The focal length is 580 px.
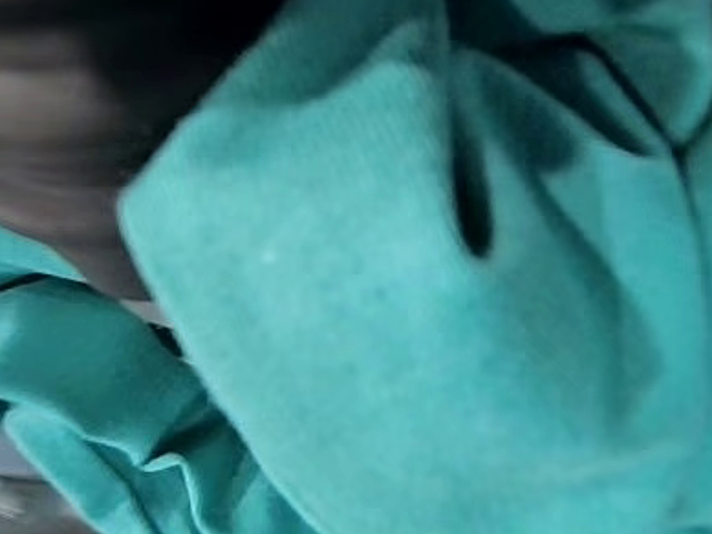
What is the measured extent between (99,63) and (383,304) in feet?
0.10

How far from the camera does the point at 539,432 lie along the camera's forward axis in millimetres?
56

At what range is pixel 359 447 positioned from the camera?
61mm

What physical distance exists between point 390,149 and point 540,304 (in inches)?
0.78

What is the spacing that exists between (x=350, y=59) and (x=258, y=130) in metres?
0.01

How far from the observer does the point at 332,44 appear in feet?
0.17

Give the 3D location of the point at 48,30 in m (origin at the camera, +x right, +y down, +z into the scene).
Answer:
(-0.025, -0.019, 0.048)

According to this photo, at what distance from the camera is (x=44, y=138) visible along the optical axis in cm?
5.9

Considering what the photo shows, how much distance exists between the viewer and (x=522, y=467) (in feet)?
0.19

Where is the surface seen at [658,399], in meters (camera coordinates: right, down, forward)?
(0.032, 0.014, 0.059)

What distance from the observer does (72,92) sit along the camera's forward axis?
0.172 ft

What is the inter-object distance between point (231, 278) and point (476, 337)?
0.02m

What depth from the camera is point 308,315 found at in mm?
56

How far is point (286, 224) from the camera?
55 mm
